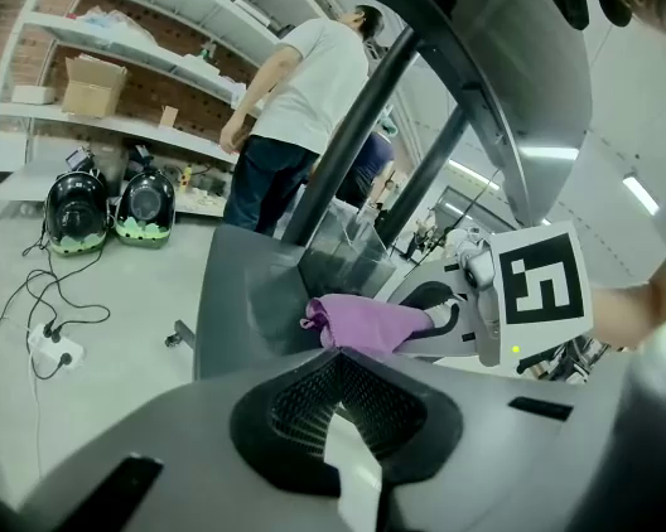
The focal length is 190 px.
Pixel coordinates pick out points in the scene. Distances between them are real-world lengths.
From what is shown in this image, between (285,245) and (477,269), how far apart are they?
0.256 meters

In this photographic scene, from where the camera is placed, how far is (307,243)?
0.339m

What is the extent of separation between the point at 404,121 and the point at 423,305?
4.186m

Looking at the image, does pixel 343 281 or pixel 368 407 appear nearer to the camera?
pixel 368 407

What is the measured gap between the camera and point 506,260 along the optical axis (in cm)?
10.9

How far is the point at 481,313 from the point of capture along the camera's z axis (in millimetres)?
130

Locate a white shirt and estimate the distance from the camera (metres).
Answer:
[295, 102], 0.606 metres

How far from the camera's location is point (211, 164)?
1544 mm

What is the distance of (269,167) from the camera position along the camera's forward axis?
716mm

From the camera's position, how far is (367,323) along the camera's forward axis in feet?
0.507

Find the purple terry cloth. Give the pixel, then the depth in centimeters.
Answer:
(365, 320), 15.4 centimeters

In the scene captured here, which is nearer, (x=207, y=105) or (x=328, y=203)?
(x=328, y=203)

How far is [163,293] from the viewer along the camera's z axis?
2.339 ft

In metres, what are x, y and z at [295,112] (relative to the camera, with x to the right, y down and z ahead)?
(-0.153, -0.617, 0.630)

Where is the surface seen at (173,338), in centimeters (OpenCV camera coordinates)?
(-57.4, 27.0, 55.5)

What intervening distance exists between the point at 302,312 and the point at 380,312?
79mm

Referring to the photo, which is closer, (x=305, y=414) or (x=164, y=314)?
(x=305, y=414)

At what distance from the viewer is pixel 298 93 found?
587mm

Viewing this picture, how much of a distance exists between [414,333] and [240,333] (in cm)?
16.1
